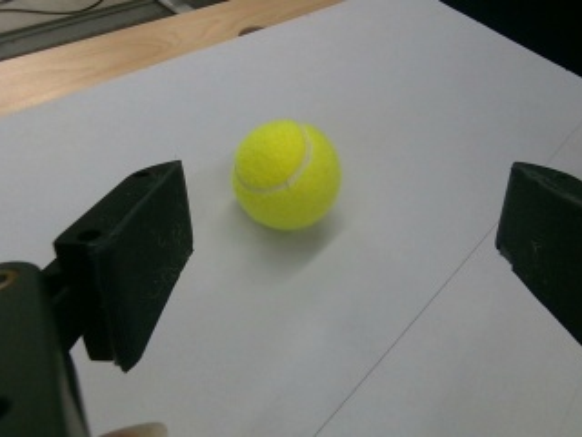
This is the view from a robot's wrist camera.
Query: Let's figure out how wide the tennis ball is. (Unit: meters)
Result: 0.060 m
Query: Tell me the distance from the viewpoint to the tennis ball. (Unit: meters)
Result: 0.213 m
